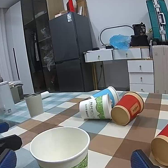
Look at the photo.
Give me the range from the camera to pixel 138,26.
1.724 metres
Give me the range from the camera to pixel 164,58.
1.570 metres
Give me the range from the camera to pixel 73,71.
2.357 metres
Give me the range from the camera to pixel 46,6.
2.487 metres
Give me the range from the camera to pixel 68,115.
0.451 metres
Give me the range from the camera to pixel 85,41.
2.429 metres
